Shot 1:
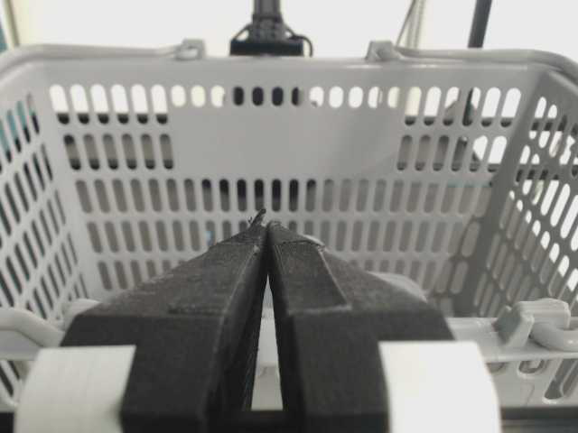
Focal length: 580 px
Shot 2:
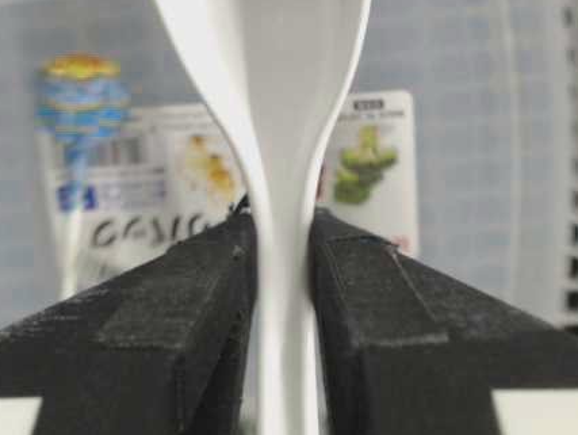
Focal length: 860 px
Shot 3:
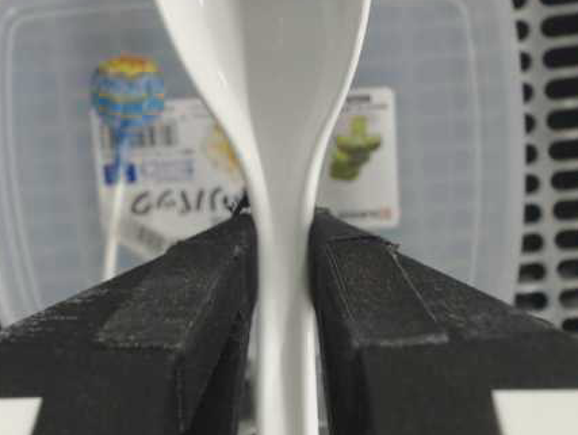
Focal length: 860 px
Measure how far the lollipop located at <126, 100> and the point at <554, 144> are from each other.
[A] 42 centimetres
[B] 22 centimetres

[B]

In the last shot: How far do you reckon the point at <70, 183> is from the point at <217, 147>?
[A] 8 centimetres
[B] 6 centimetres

[B]

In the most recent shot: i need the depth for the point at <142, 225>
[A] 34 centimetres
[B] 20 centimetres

[A]

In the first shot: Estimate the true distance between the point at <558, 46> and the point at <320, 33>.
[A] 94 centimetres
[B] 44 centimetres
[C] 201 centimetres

[B]

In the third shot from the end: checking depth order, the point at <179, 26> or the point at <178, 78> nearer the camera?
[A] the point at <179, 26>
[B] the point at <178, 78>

[B]

